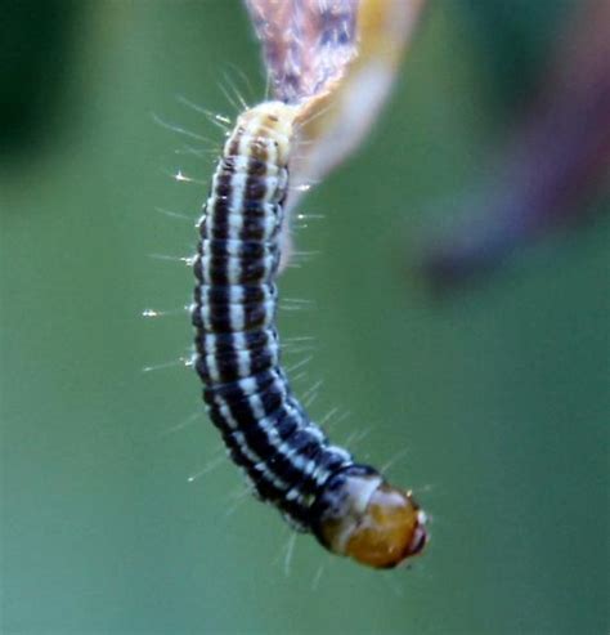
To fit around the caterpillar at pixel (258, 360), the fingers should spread 0.1 inches.
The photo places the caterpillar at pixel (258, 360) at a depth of 3.5 inches.
